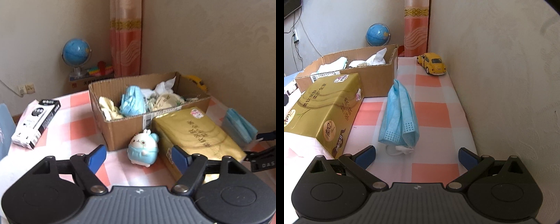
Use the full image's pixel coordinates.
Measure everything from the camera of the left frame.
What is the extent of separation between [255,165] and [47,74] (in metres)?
1.310

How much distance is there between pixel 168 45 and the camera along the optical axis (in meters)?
0.566

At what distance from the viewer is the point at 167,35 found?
55.1cm

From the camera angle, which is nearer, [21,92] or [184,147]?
[184,147]

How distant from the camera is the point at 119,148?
234mm

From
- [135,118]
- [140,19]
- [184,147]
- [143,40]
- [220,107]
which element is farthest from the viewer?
[143,40]

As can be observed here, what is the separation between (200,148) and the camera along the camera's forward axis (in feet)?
0.552

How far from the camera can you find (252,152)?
0.175m

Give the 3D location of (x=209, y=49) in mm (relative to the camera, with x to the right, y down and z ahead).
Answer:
(226, -198, 376)

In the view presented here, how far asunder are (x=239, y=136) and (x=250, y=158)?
0.053m

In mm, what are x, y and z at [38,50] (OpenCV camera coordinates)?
(-783, -488, 832)

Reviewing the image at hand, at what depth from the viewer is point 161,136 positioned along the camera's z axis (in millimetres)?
204

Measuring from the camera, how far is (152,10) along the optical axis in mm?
592

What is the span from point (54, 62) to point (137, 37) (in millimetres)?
705

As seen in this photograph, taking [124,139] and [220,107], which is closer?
[124,139]

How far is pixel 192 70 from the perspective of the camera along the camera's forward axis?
0.473 metres

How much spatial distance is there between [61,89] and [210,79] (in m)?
1.145

